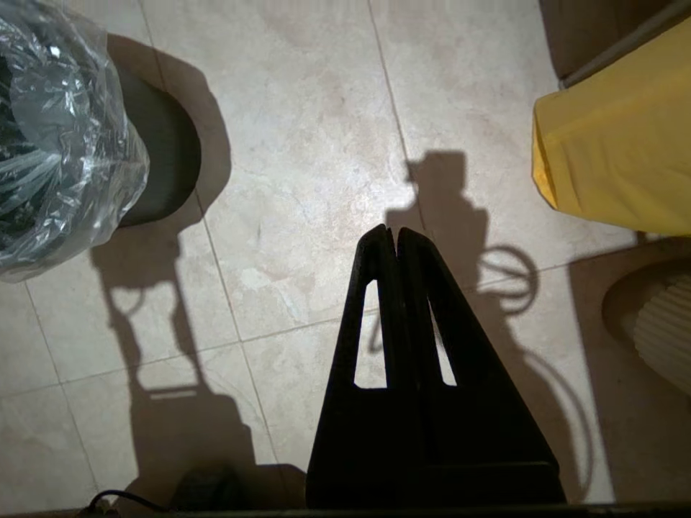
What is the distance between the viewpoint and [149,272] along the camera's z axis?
2.297 feet

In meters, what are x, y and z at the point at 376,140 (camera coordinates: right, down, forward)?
(0.042, -0.161, 0.631)

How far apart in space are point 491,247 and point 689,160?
0.312 m

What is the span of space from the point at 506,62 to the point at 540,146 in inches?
4.63

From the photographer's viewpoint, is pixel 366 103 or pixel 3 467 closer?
pixel 366 103

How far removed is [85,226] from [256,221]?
277 mm

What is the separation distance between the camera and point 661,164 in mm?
359

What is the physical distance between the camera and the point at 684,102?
0.315 m

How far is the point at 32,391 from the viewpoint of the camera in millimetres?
752

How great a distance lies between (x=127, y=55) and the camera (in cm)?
66.1

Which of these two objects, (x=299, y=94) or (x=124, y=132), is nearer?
(x=124, y=132)

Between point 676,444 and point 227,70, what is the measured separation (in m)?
0.828

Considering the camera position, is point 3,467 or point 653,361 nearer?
point 653,361

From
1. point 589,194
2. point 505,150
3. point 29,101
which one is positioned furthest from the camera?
point 505,150

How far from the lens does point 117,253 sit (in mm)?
703

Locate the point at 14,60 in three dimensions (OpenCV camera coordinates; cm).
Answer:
(-26.2, -15.7, 37.4)

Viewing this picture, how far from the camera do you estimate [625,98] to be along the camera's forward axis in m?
0.381

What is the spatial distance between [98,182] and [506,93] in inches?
19.25

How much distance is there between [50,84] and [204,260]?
1.104ft

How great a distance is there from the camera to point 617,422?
0.646 metres

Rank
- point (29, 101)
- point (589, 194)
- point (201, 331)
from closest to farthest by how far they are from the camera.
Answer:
point (29, 101)
point (589, 194)
point (201, 331)

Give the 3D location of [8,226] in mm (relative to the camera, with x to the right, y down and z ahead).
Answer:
(-338, -32, 475)

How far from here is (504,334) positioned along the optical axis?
64.6 cm
